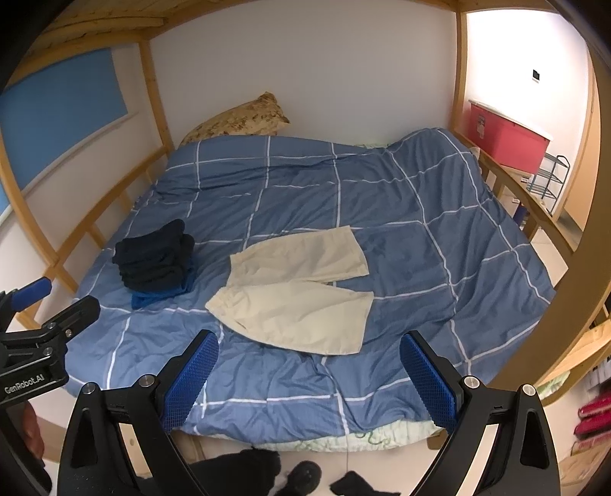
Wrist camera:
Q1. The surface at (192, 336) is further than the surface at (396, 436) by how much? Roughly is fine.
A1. about 20 cm

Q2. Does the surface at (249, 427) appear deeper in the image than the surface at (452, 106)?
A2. no

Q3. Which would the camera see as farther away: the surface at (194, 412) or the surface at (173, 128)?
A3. the surface at (173, 128)

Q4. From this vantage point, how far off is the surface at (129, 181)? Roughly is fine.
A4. about 101 cm

